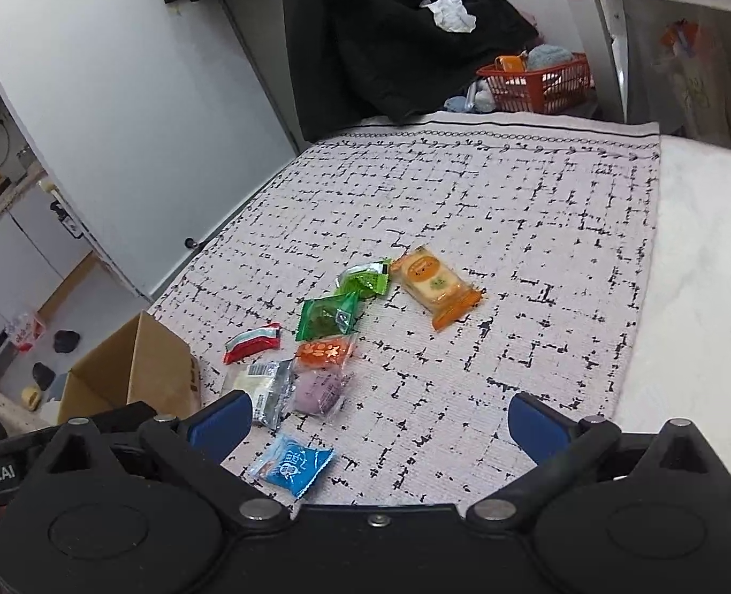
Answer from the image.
What's the camera's distance to pixel (486, 405)? Give it in mm. Just the number.
274
What's the camera's distance to pixel (432, 228)? Give it in mm. Just the number.
446
What's the camera's distance to pixel (164, 0)? Give it in mm. Just the number.
1095
What's the camera's distance to pixel (263, 85)? Give it in mm. Just the number.
1571
